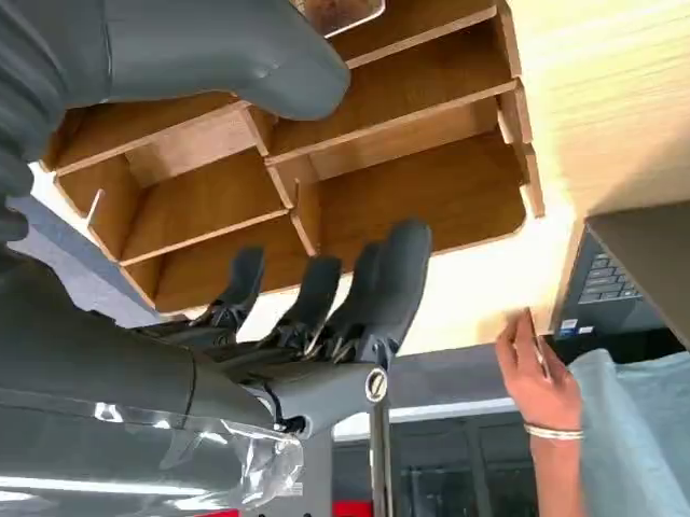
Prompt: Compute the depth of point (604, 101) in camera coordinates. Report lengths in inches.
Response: 12 inches

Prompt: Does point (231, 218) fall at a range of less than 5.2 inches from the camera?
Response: no

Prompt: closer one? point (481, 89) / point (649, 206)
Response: point (481, 89)

